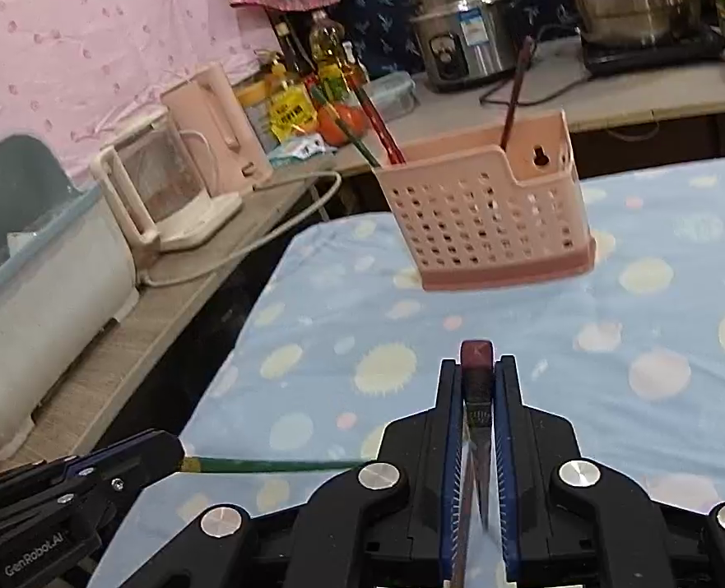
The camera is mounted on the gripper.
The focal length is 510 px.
* **farther object (the green chopstick at [267, 465] | the spot at pixel [203, 188]):** spot at pixel [203, 188]
* **the spot at pixel [69, 446] z distance from camera (inches):** 19
* **the spot at pixel [556, 59] minus the spot at pixel [278, 339] depth (inches):** 16
* **the spot at pixel [133, 210] range from camera (inches):** 31
* **d(the spot at pixel [556, 59], the green chopstick at [267, 465]) (inches):** 41
